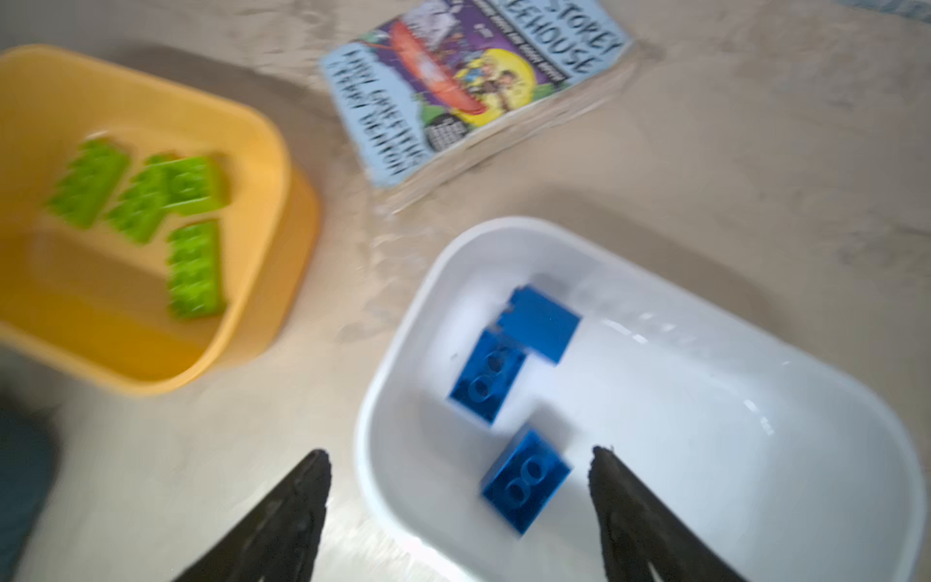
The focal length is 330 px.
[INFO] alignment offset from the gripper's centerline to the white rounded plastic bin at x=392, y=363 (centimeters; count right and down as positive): [-3.6, 2.0]
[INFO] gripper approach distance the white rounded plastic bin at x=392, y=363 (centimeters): 7.2
